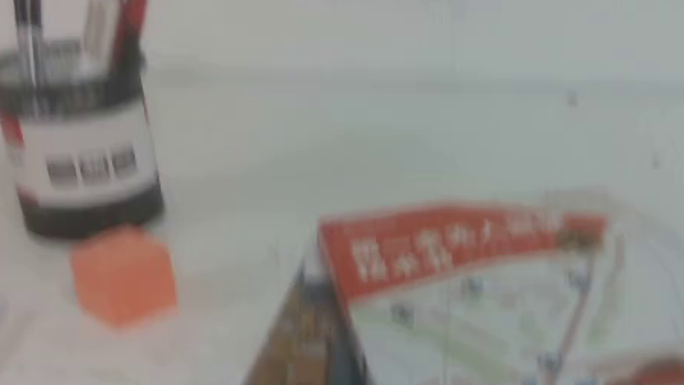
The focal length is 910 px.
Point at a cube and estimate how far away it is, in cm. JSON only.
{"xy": [122, 267], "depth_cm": 44.4}
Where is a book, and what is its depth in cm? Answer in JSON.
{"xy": [546, 338], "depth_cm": 40.3}
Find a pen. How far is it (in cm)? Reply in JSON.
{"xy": [28, 8], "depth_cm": 52.9}
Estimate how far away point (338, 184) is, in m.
0.611
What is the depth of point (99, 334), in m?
0.453
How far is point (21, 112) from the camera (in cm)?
50.2
